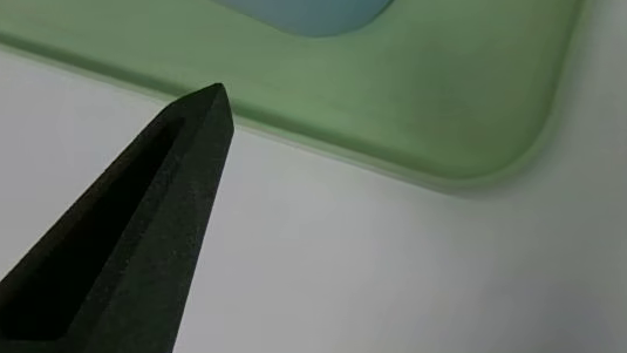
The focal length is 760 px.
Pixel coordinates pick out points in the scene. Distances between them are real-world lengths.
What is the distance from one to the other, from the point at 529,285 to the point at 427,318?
0.129 ft

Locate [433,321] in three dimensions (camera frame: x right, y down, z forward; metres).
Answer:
(0.043, 0.052, 0.270)

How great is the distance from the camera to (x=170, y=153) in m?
0.106

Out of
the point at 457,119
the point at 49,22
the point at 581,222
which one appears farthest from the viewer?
the point at 49,22

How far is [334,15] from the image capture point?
26.6 centimetres

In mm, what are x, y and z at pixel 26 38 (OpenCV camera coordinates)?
(-128, -64, 373)

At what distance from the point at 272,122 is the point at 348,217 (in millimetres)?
50

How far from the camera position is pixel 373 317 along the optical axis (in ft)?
0.924

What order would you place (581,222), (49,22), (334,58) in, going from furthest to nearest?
1. (49,22)
2. (334,58)
3. (581,222)

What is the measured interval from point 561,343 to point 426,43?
117 millimetres

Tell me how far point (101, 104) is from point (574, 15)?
207 mm

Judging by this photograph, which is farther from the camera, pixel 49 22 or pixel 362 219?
pixel 49 22

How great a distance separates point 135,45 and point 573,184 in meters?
0.197

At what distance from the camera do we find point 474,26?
10.60 inches

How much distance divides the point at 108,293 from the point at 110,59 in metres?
0.279

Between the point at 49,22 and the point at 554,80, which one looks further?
the point at 49,22

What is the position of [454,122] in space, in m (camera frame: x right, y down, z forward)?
(0.051, -0.019, 0.270)

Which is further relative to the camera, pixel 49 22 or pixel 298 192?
pixel 49 22

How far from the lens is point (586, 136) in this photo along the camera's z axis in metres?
0.248

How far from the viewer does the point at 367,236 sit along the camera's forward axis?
0.285 meters

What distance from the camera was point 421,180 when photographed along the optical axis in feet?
0.898

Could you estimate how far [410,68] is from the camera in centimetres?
28.0

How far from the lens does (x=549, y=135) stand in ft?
0.830
